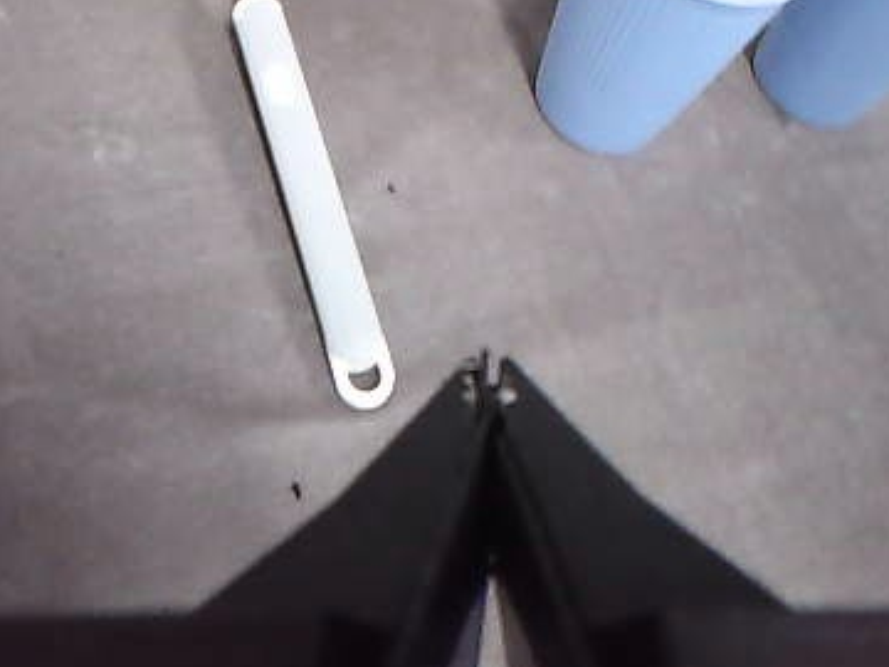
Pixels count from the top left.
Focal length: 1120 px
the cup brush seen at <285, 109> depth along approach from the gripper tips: 0.26 metres
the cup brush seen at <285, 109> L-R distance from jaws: left: 0.07 metres
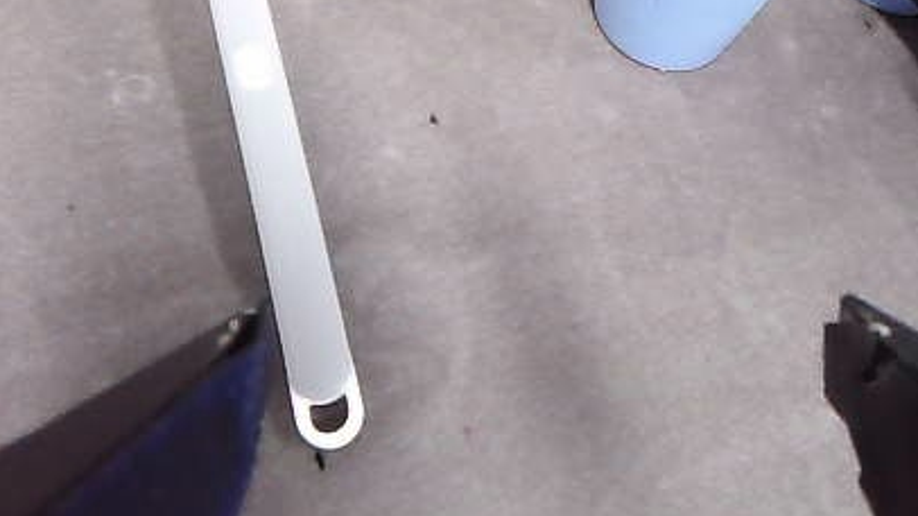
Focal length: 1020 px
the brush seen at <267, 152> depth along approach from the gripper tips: 0.18 metres
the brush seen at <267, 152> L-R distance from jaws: left: 0.09 metres
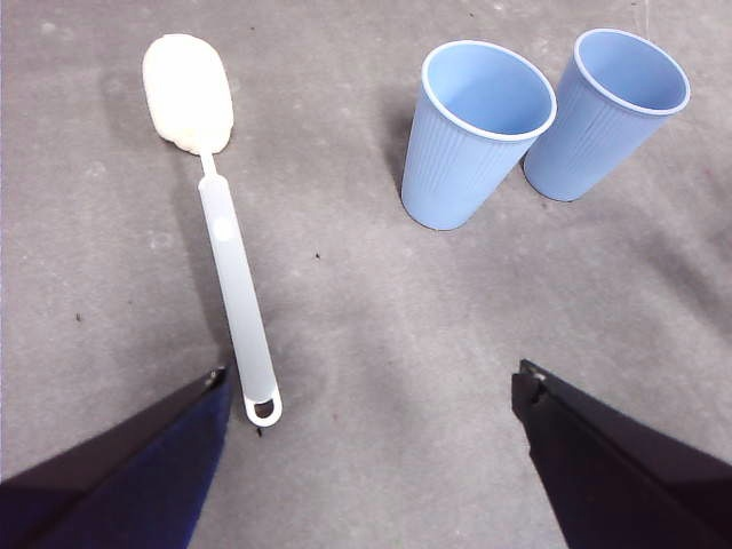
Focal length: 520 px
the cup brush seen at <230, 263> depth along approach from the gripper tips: 0.18 metres
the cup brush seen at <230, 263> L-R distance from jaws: left: 0.09 metres
